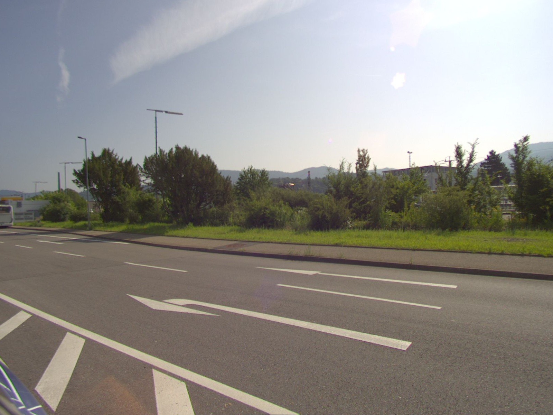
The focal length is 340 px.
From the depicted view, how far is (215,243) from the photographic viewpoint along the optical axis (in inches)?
606

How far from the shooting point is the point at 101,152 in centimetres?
3628

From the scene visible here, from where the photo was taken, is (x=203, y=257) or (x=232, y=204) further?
(x=232, y=204)

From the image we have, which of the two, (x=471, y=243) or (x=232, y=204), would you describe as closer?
(x=471, y=243)

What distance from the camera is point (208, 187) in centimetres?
2323

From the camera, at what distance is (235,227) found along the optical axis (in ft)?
69.1

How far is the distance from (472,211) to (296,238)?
7.62 metres

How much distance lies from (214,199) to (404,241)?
14.8 m

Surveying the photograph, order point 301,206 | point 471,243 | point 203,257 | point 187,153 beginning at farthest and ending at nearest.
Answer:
point 187,153
point 301,206
point 203,257
point 471,243

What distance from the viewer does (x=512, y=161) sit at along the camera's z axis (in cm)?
1593

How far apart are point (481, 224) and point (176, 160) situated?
19.0 meters

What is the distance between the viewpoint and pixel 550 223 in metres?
13.2

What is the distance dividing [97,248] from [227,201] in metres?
9.99

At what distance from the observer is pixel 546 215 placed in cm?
1423

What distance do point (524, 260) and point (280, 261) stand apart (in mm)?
6472

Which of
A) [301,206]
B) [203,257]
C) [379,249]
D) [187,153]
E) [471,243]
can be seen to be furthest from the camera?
[187,153]

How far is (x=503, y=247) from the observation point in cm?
963

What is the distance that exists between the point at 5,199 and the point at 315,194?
249ft

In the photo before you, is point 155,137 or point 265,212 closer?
point 265,212

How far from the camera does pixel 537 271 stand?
7.27 meters

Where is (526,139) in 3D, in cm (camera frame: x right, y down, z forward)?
(1174, -310, 1607)

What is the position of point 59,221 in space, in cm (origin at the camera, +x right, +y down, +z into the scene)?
(-2975, 187, 4768)

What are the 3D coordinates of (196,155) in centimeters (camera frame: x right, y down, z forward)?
(-576, -360, 2478)
